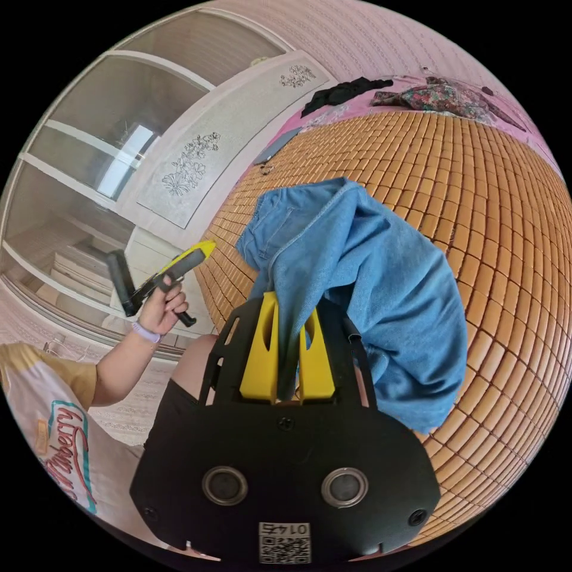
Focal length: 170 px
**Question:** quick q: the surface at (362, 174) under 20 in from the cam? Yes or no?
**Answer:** Yes

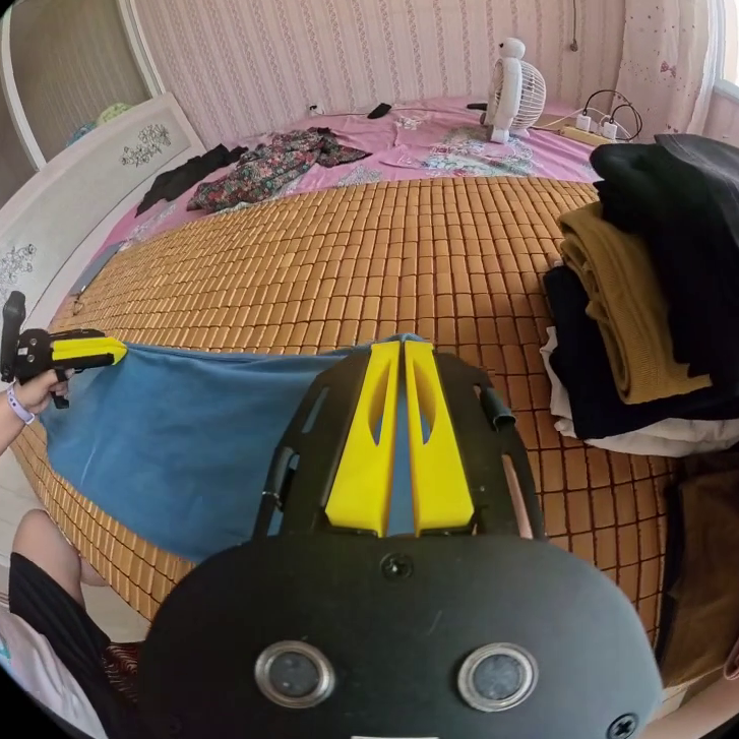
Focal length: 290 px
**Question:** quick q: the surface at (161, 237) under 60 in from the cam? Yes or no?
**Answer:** Yes

